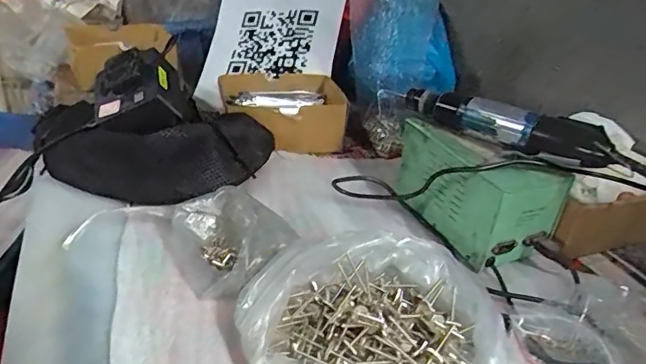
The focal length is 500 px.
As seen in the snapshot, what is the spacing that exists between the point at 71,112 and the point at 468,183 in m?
0.471

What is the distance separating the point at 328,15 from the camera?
0.786m

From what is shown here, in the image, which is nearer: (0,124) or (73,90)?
(73,90)

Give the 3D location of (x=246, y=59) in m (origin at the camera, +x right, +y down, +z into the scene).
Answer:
(-0.118, -0.191, 0.781)

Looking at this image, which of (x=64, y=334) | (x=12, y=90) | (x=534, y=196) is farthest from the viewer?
(x=12, y=90)

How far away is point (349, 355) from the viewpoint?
1.205 feet

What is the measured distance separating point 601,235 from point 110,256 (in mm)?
469

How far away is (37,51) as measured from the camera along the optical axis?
940 mm

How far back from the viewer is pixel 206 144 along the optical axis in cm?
54.9

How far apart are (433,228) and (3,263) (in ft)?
1.548

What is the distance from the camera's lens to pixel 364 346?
37.1cm

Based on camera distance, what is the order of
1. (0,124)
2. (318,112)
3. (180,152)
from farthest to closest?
(0,124)
(318,112)
(180,152)

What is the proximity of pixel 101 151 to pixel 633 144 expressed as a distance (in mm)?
586

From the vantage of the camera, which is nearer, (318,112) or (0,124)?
(318,112)

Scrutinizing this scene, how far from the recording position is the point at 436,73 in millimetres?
786

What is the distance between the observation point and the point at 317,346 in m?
0.371

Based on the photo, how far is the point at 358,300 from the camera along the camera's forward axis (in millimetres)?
400

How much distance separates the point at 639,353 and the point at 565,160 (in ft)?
0.555

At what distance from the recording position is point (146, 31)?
88.3 cm

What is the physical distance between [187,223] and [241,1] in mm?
490

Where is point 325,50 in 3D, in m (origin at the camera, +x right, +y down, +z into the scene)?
(0.003, -0.198, 0.755)

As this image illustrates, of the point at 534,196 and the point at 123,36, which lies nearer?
the point at 534,196

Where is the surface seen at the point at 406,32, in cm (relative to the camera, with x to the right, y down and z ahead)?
(10.4, -18.6, 62.3)
